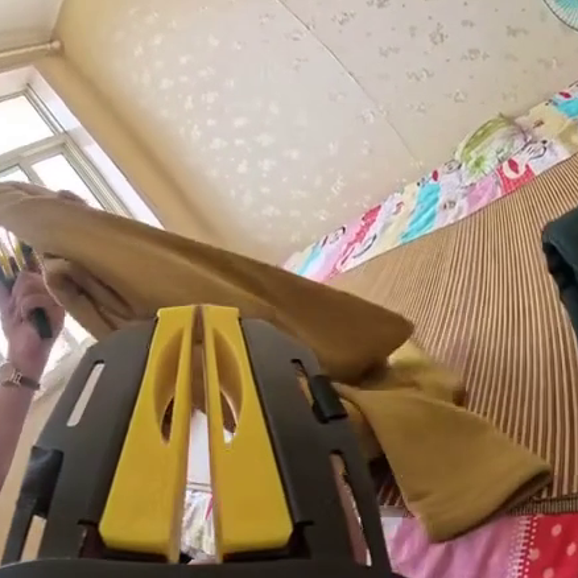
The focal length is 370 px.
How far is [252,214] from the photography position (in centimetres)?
237.4

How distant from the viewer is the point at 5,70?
1869 mm

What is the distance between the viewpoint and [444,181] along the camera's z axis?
146.4 cm

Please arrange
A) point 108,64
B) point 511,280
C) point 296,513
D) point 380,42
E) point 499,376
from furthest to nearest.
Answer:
point 108,64
point 380,42
point 511,280
point 499,376
point 296,513

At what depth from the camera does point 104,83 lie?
230.6 cm

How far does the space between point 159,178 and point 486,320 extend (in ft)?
8.10

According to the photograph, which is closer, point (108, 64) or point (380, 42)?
point (380, 42)

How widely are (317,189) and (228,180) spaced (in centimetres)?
60.9

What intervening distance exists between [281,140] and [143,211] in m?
1.06

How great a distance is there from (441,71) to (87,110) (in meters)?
2.33

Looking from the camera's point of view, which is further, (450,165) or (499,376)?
(450,165)

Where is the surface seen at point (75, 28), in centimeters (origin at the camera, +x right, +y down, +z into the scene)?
(-144.4, -204.0, 210.5)

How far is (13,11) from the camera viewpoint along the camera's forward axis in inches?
67.40

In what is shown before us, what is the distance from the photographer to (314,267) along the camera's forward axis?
1.74 meters

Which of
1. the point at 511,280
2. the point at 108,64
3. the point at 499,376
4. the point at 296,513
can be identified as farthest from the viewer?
the point at 108,64

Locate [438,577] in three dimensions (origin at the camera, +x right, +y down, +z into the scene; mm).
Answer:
(142, 229, 246)

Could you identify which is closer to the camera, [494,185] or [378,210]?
[494,185]

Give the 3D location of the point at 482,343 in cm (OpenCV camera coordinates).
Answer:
(27.1, 6.8, 48.9)

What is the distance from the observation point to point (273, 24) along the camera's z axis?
1660mm

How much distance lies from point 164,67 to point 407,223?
1.81 meters

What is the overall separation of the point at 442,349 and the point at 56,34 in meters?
3.37

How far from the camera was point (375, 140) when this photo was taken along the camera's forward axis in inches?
70.34

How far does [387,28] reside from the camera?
1466 millimetres
